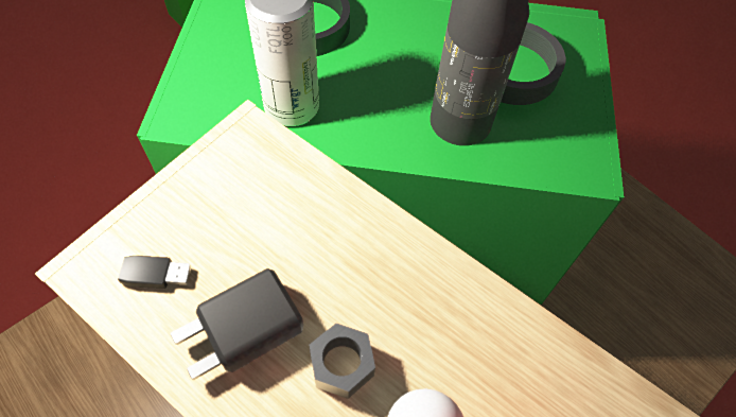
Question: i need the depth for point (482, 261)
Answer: 26.3 inches

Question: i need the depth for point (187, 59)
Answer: 23.6 inches

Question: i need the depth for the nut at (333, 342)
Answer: 12.7 inches

